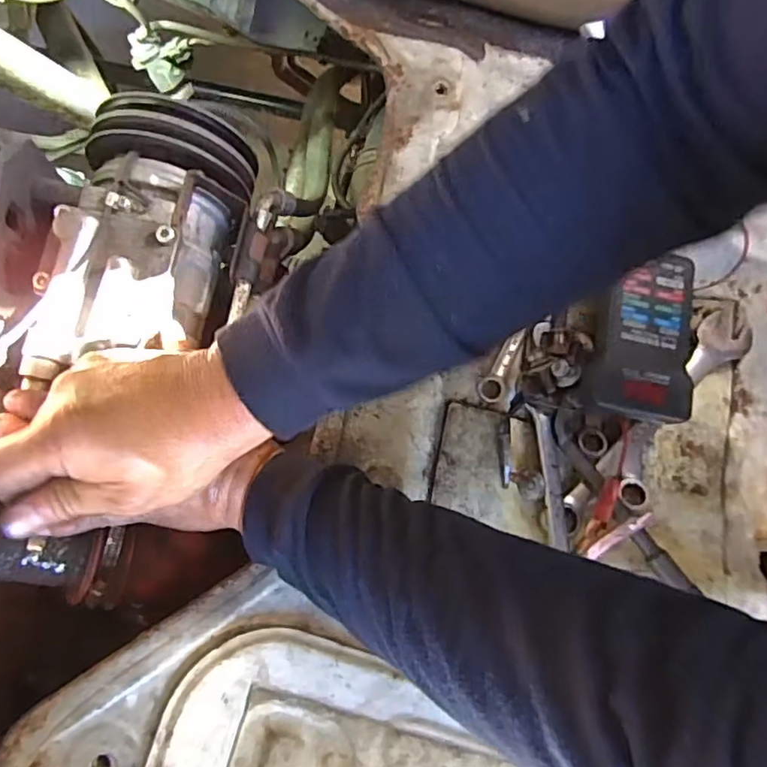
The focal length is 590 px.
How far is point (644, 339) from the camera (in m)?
0.407
